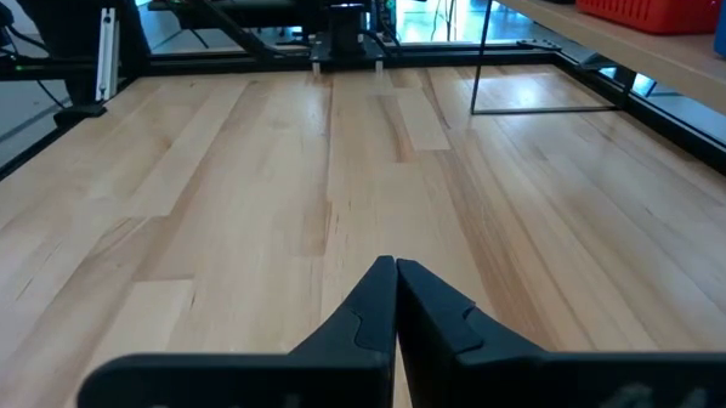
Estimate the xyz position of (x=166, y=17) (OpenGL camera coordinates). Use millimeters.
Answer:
(-414, 393, -823)

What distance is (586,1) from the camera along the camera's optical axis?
295 mm

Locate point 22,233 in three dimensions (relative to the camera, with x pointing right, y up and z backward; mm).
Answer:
(-290, -25, -331)

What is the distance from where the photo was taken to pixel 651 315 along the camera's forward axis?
25.5 cm

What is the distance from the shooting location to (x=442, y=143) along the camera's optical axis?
45.4 centimetres

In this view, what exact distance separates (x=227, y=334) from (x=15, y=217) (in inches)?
10.23

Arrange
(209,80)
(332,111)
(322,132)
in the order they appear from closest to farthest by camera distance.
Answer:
(322,132), (332,111), (209,80)

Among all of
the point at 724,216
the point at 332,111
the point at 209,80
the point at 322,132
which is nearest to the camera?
the point at 724,216

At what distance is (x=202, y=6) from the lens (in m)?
0.633

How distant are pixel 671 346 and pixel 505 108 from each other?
0.373 meters

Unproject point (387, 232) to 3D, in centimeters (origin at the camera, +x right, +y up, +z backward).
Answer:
(2.1, -2.4, -32.6)

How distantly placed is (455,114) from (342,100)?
0.164 metres

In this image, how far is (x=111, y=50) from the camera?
61.5 centimetres

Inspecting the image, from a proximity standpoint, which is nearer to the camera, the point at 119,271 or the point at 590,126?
the point at 119,271

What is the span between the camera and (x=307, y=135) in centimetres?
47.9

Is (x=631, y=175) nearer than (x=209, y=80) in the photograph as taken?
Yes

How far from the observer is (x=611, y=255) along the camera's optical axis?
0.301m

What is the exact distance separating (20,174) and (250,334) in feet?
1.173

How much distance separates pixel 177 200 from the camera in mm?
368

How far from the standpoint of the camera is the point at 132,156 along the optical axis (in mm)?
442

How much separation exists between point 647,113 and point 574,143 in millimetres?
137

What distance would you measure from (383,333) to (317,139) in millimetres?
422

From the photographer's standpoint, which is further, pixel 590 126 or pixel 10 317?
pixel 590 126
